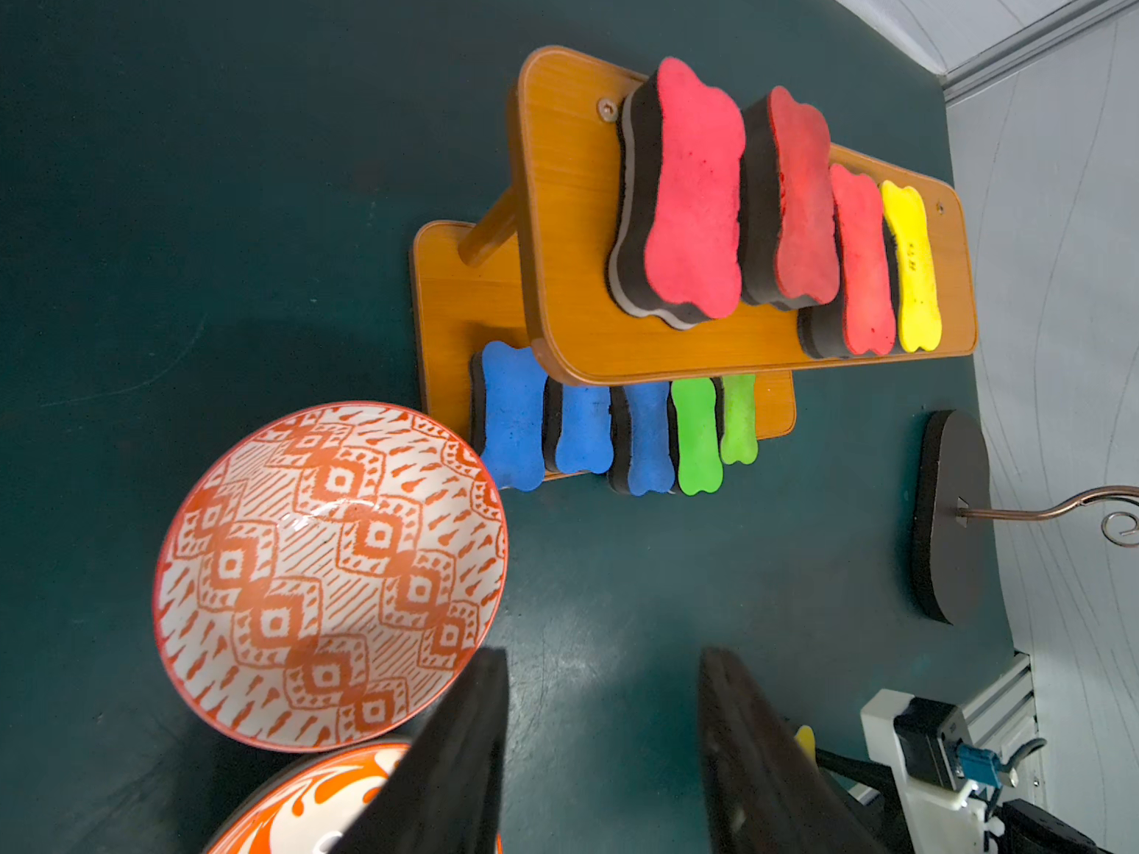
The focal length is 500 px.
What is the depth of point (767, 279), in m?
0.17
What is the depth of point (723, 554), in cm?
36.2
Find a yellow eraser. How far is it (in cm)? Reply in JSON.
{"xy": [919, 315], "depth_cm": 21.0}
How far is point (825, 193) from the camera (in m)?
0.18
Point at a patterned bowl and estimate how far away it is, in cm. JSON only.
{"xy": [330, 567], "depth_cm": 21.5}
